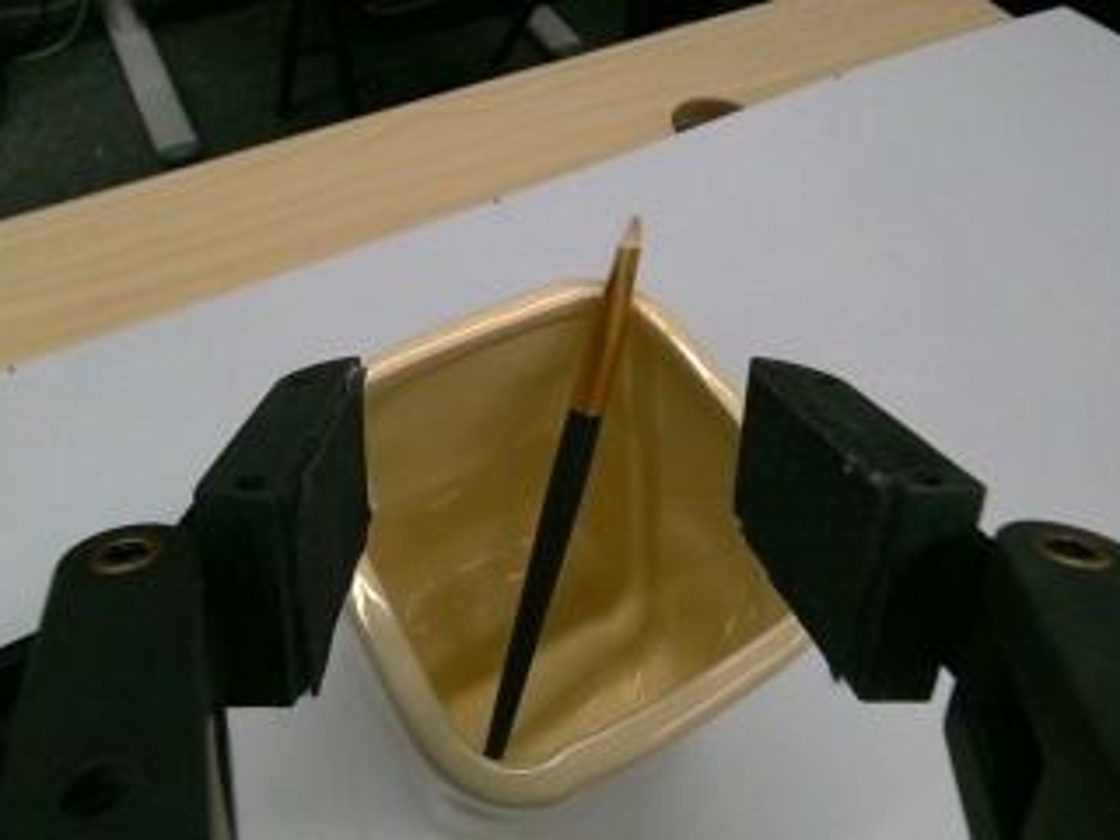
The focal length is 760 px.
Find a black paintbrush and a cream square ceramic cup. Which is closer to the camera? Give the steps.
Black paintbrush: at (607, 330), depth: about 15.2 cm
Cream square ceramic cup: at (673, 631), depth: about 20.7 cm
Comparison: 15.2 < 20.7
Answer: black paintbrush
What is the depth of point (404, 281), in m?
0.305
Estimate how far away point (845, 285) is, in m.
0.319
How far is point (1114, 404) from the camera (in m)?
0.295
